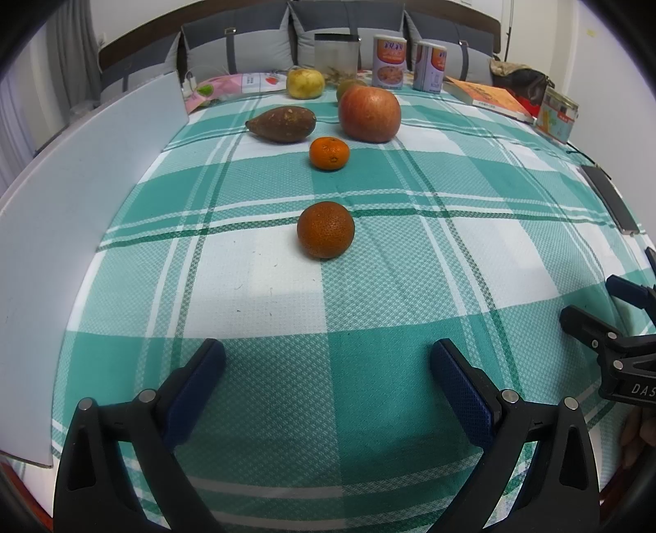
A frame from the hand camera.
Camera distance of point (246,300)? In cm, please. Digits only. 13
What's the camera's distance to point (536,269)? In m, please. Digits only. 0.14
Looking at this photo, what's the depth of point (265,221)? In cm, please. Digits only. 17
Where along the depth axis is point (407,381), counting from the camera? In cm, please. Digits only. 10
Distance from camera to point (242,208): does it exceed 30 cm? No.
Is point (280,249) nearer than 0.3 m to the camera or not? Yes.
